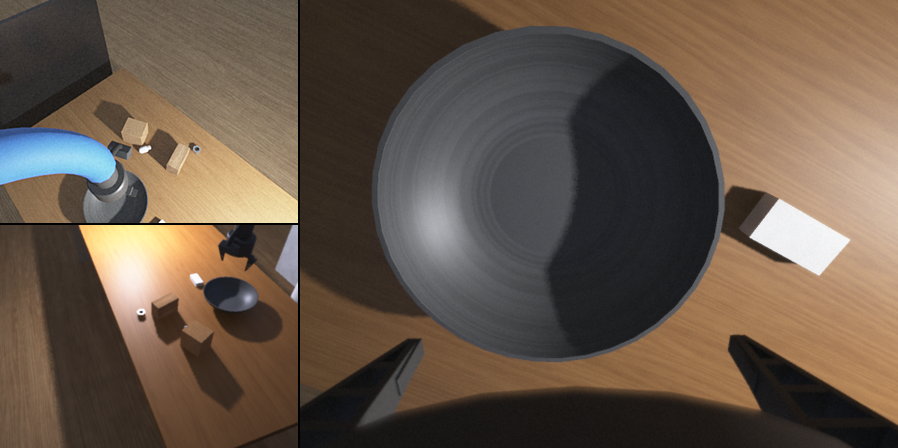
**What is the depth value of the block @ x=792, y=233, in cm?**
25.0

**The spot at x=618, y=49 vs the bowl @ x=548, y=193: is the first one nearer the camera? (Y/N)**
Y

**Could you estimate how far the spot at x=801, y=357 is from the camera, in cm?**
30.7

**Along the viewing direction, how far away is the spot at x=828, y=66, in cm?**
23.1

**closest to cam between the spot at x=615, y=79 and the spot at x=626, y=328?**
spot at x=615, y=79

**Let me know the depth of the spot at x=463, y=256. Use cm.**
23.5

**Does the spot at x=562, y=112 fall at a range of less than 10 cm from the camera? (Y/N)**
N

**The bowl @ x=548, y=193 is how far from the block @ x=792, y=233, in cm?**
15.9

